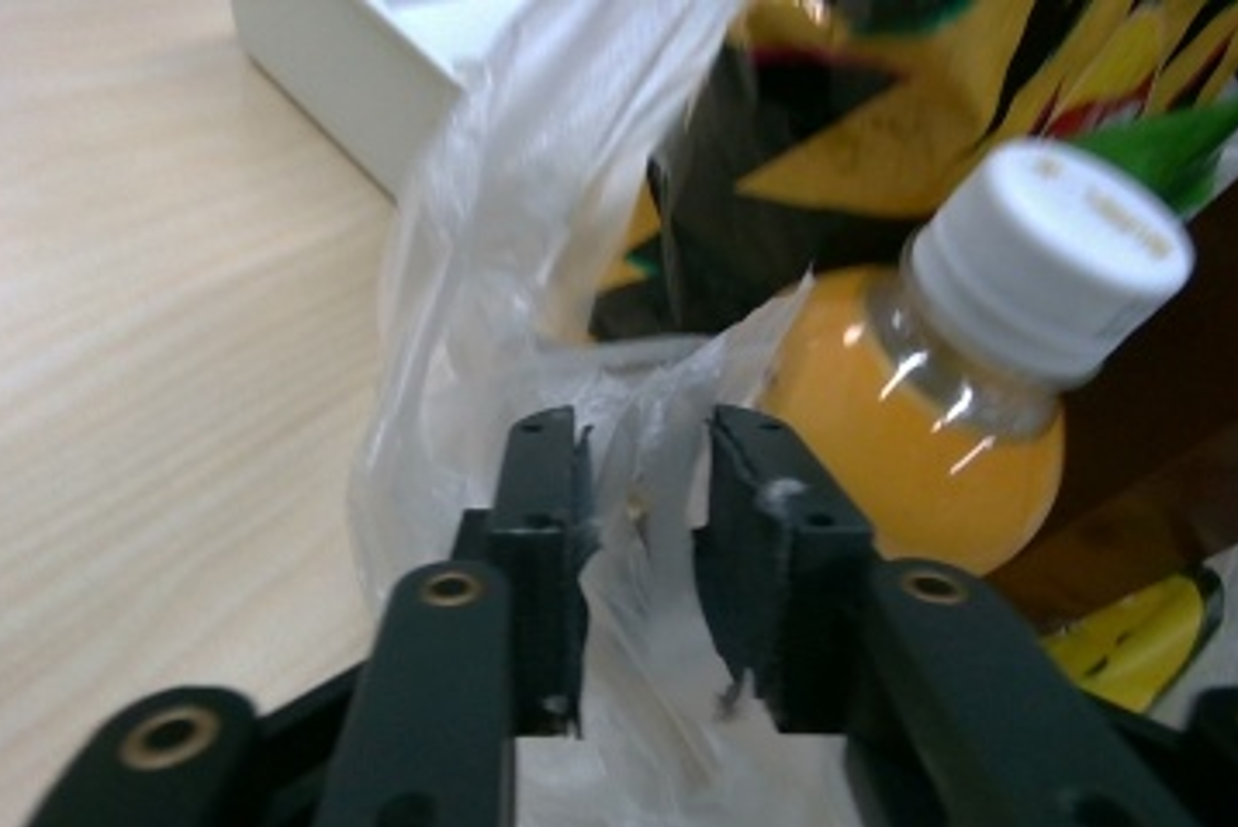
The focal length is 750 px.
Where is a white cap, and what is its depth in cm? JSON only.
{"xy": [1049, 254], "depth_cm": 9.2}
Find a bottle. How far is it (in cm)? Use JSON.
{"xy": [931, 354], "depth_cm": 11.1}
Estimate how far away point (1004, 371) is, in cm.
10.5
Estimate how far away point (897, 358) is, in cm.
11.3
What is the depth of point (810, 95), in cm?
13.3
